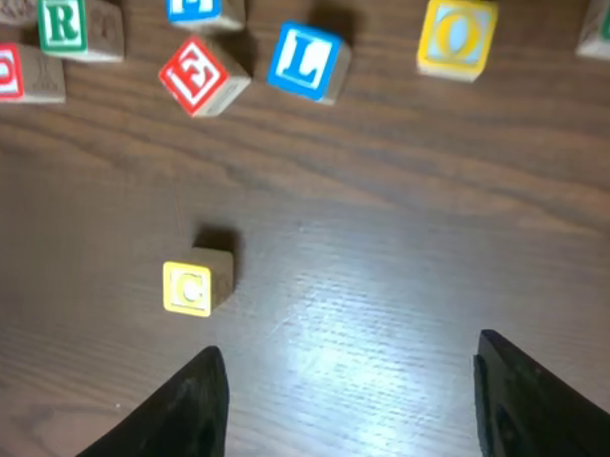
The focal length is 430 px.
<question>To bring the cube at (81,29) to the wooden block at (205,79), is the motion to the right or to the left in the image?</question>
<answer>Right.</answer>
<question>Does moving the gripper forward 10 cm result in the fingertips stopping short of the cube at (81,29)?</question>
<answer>Yes.</answer>
